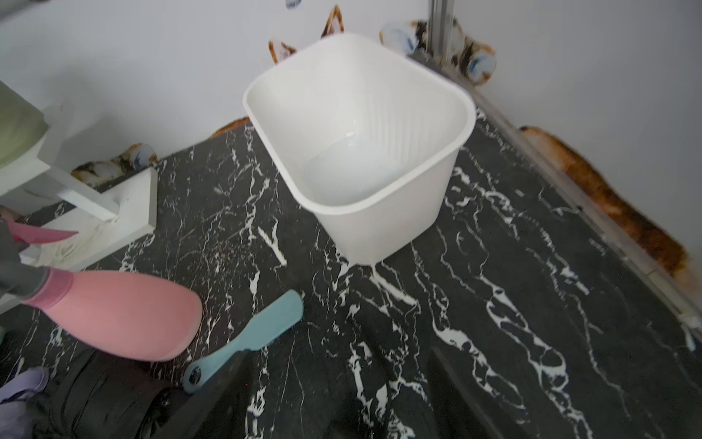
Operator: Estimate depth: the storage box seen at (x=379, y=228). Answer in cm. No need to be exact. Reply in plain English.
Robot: In camera coordinates, the storage box seen at (x=379, y=228) has a depth of 22 cm.
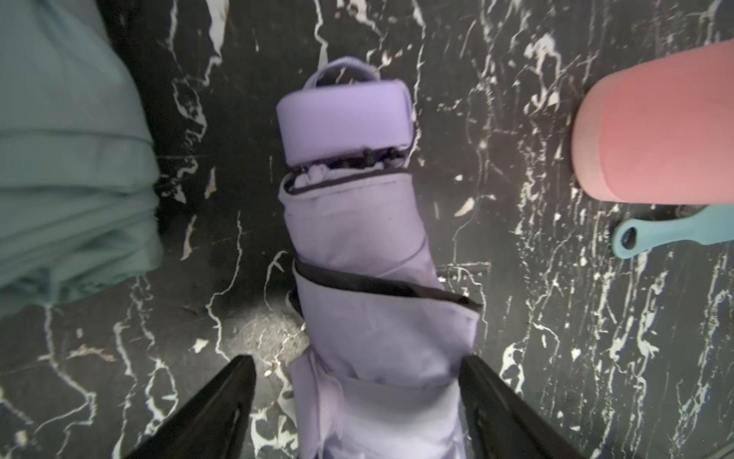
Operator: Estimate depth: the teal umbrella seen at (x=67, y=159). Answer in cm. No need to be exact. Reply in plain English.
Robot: In camera coordinates, the teal umbrella seen at (x=67, y=159) has a depth of 5 cm.
